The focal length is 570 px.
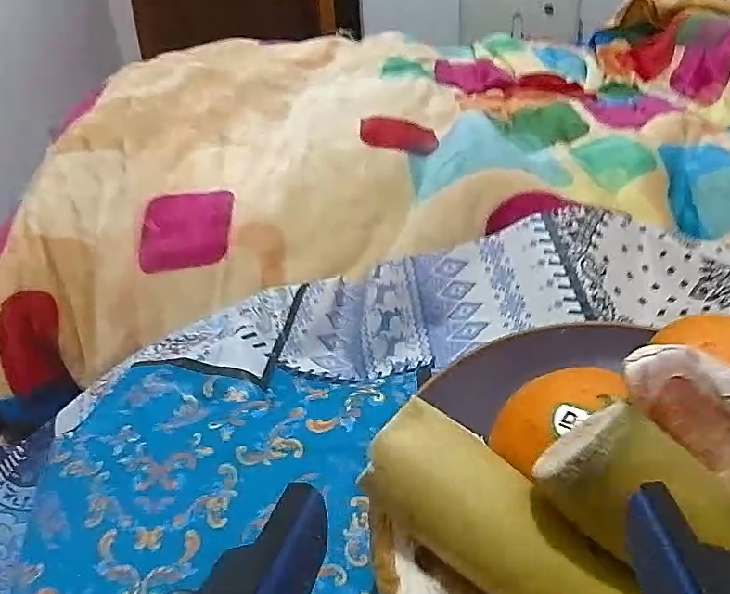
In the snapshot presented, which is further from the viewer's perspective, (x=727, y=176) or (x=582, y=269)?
(x=727, y=176)

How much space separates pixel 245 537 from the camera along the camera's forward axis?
0.220 meters

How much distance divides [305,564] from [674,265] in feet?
1.245

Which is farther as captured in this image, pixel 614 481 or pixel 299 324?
pixel 299 324

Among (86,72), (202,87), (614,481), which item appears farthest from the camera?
(86,72)

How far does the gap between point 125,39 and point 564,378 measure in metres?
2.746

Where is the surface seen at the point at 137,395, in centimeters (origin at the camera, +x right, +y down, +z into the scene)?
(-15.3, 6.1, 35.4)

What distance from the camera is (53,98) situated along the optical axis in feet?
5.805

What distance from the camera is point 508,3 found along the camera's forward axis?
1458mm

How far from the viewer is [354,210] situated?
0.486 metres

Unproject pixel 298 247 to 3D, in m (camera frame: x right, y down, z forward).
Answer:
(-0.055, -0.041, 0.468)

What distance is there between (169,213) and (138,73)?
316 millimetres

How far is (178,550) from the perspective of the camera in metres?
0.221

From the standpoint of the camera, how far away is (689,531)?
0.082 meters

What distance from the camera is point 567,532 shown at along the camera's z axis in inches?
5.75

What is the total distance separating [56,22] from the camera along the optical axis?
1.738 metres

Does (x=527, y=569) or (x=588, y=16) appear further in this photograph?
(x=588, y=16)

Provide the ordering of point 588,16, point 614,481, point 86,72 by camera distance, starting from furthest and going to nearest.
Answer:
point 86,72 > point 588,16 > point 614,481

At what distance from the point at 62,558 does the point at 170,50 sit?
2625 millimetres

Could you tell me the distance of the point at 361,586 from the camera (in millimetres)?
198

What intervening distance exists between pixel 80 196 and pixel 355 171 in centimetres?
30.5

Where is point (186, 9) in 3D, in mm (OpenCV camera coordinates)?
(-858, -1291, 2271)

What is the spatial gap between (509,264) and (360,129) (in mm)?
245
